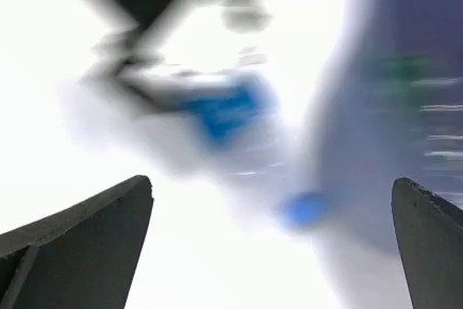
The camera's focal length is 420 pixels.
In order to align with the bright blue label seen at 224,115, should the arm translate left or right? left
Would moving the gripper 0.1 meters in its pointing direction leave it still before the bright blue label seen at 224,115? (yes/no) yes
